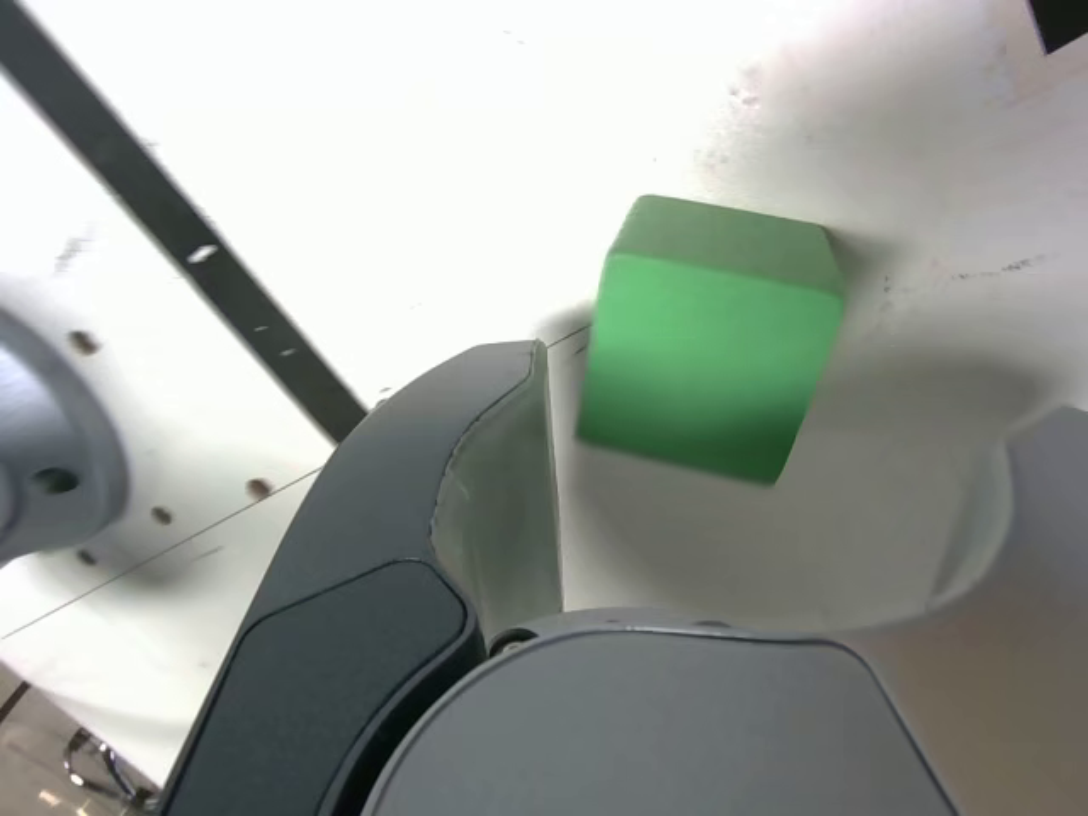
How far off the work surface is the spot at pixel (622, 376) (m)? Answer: 0.040 meters
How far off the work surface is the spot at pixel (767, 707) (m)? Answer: 0.110 meters
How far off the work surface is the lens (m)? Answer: 0.146 meters
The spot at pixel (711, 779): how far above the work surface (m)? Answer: 0.117 meters
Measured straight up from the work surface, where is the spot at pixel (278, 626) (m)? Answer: 0.107 meters
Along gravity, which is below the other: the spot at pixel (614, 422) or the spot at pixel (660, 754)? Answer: The spot at pixel (614, 422)
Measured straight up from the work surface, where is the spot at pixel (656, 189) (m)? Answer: 0.000 meters
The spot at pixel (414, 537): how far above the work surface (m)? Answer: 0.093 meters
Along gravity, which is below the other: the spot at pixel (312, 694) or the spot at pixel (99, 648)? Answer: The spot at pixel (99, 648)
